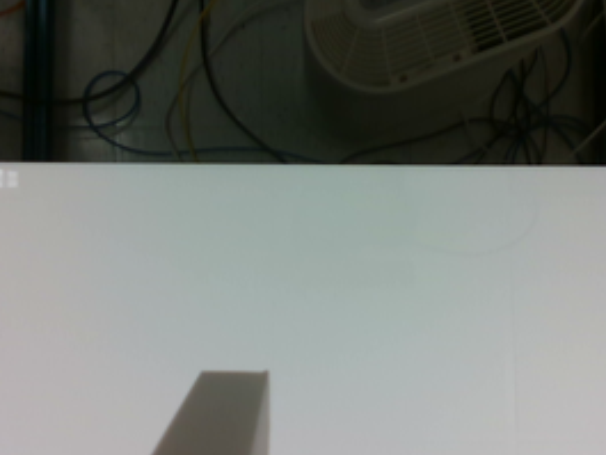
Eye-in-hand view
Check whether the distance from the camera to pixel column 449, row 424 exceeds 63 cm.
Nope
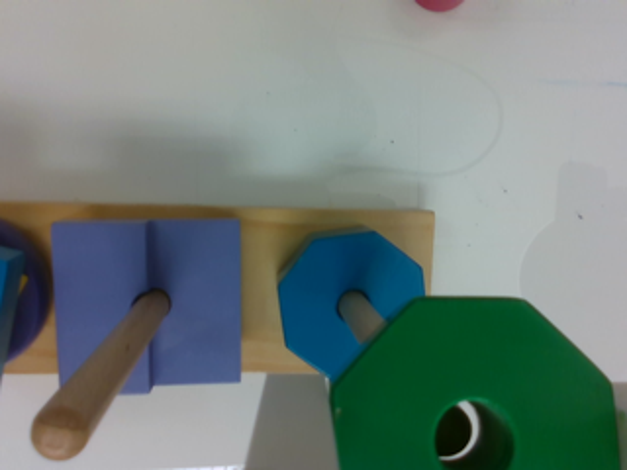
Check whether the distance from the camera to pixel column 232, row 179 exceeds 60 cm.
Nope
